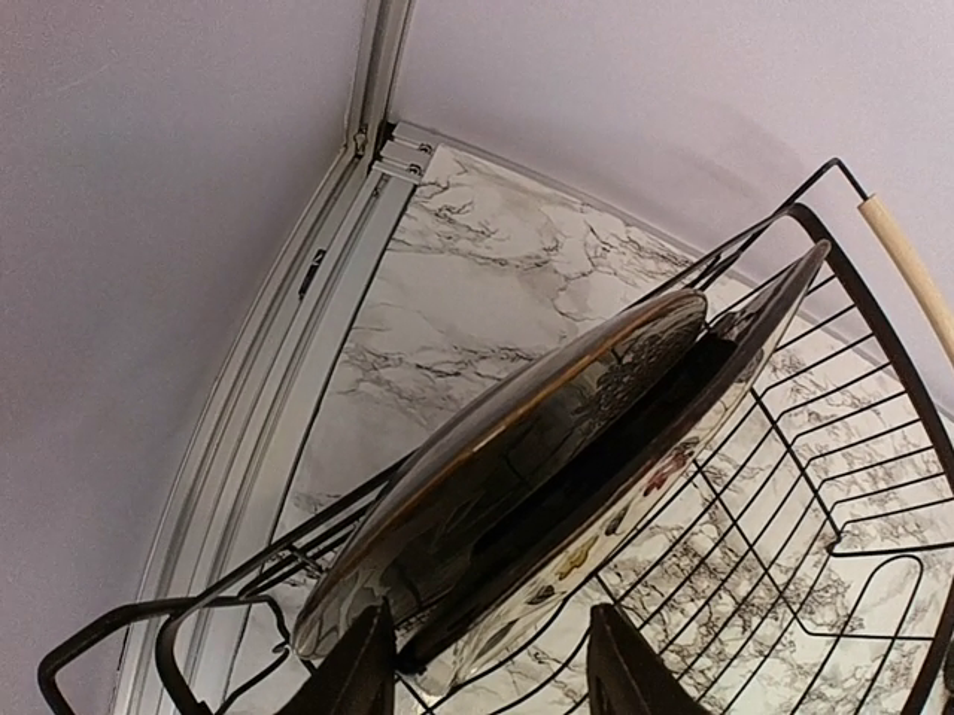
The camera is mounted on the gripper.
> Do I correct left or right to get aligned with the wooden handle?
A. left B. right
B
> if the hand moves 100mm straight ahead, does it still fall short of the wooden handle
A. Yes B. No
A
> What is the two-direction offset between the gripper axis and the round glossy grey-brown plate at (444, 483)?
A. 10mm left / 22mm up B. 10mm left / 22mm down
A
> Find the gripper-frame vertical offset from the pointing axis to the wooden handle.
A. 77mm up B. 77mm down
A
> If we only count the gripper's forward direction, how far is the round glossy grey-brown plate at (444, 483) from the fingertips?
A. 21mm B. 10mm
A
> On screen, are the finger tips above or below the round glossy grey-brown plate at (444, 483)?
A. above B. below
B
